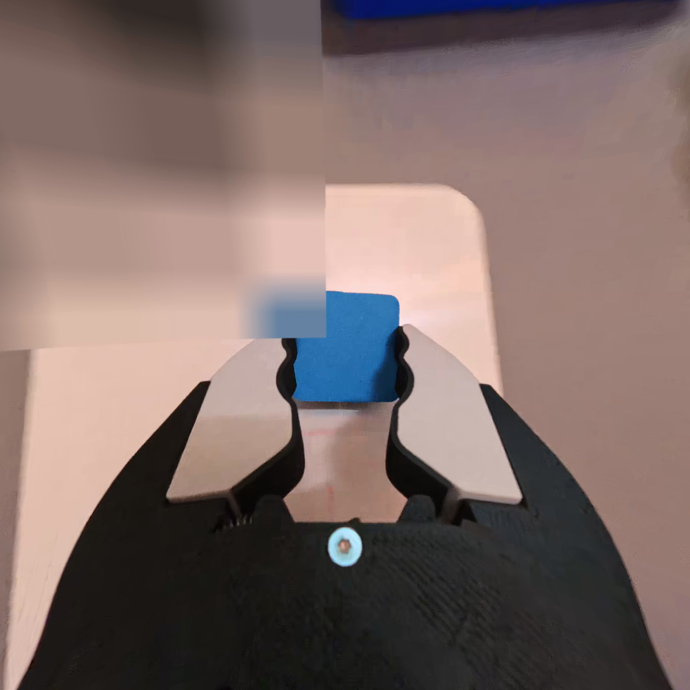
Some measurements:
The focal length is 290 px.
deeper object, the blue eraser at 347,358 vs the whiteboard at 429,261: The whiteboard
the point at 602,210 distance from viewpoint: 18 centimeters
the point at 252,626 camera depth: 4 centimeters
